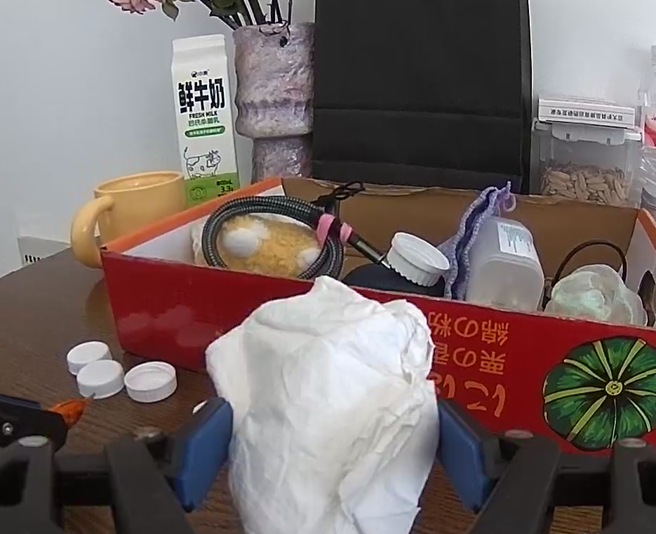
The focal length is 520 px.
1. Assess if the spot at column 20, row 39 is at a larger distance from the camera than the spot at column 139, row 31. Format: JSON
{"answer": true}
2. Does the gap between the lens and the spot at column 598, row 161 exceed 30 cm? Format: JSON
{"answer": true}
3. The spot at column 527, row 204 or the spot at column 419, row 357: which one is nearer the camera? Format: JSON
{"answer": "spot at column 419, row 357"}
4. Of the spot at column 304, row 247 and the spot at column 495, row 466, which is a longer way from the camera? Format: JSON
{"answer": "spot at column 304, row 247"}
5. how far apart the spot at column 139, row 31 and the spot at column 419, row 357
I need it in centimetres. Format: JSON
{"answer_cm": 91.2}
